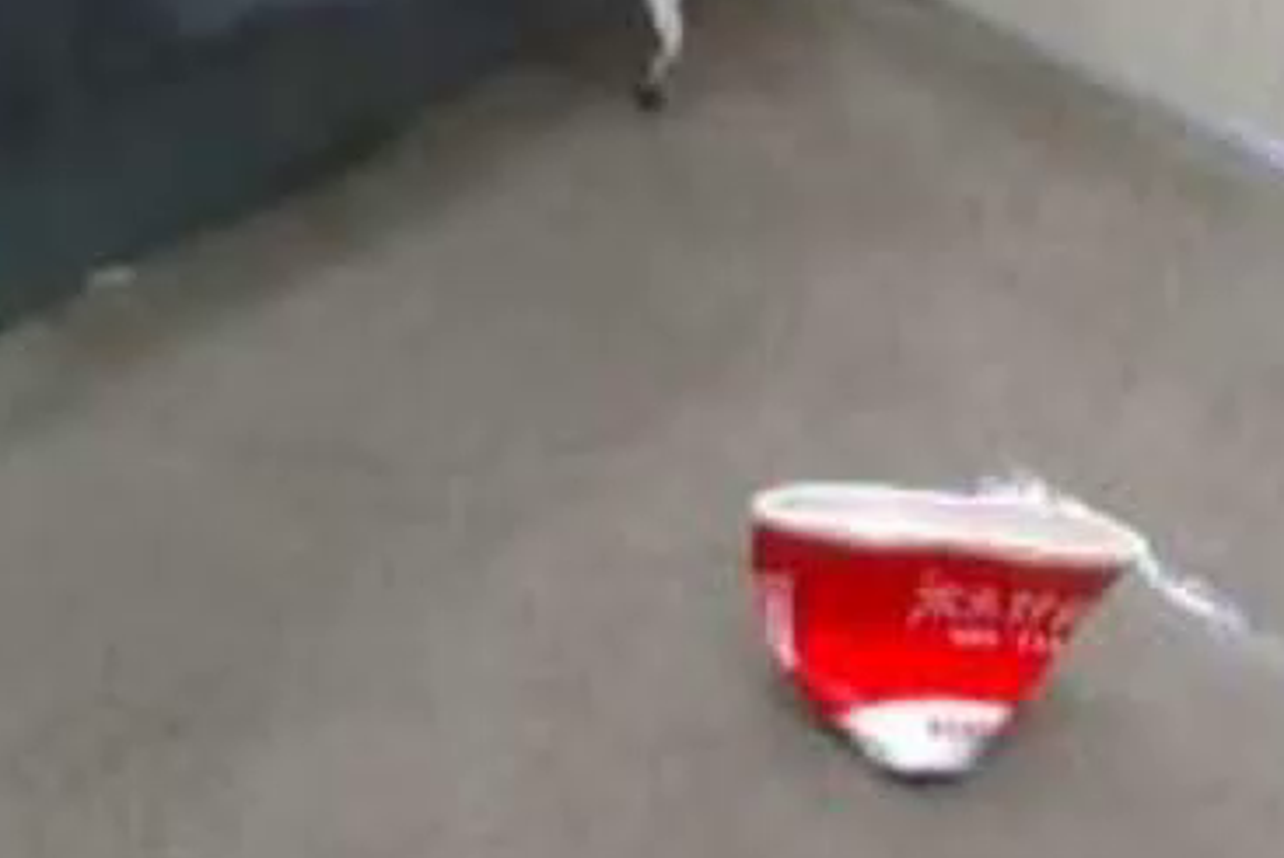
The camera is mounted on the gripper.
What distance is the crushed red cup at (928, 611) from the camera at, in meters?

0.708

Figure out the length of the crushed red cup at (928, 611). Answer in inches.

5.2

